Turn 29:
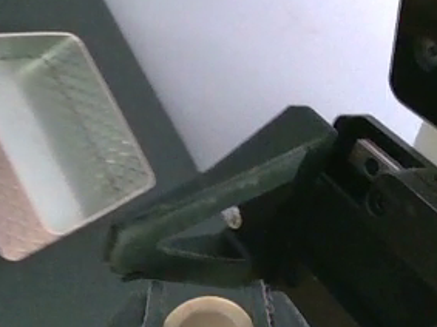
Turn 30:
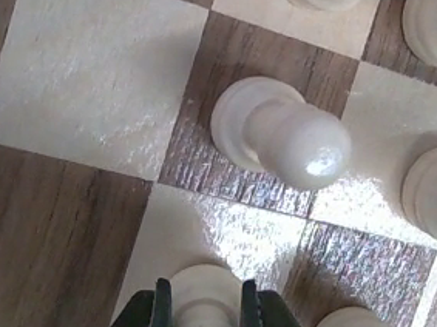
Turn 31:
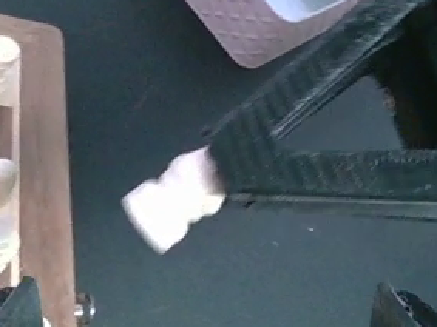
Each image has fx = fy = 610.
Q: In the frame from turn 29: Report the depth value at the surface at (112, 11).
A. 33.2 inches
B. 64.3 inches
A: A
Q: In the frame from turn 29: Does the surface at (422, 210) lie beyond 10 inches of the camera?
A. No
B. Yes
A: A
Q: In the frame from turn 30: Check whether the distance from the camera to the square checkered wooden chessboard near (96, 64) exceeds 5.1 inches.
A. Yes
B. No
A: B
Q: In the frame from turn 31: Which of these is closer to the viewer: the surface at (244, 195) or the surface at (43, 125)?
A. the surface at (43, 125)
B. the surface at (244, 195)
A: B
